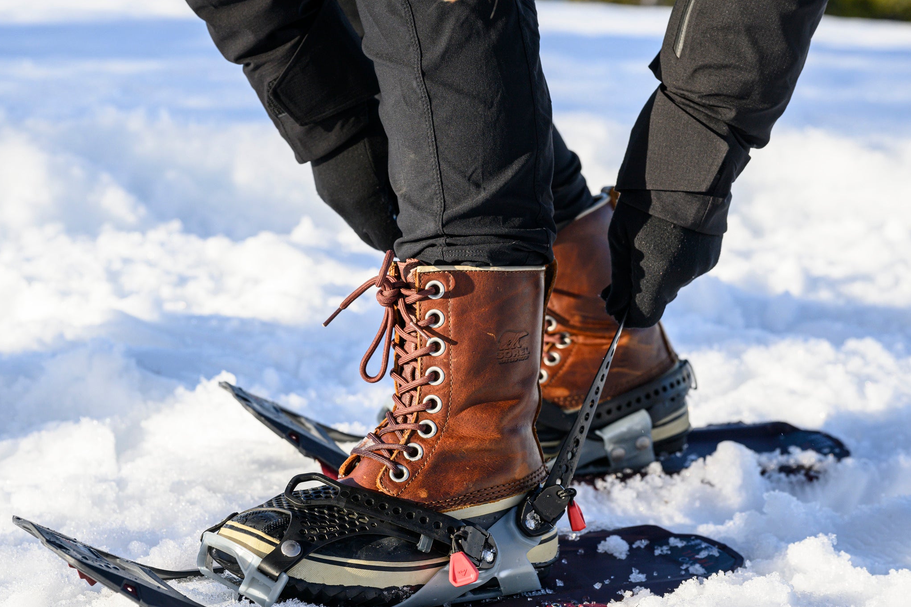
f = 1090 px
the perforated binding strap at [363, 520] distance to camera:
32 inches
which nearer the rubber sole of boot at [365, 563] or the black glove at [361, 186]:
The rubber sole of boot
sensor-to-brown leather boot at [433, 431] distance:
32 inches
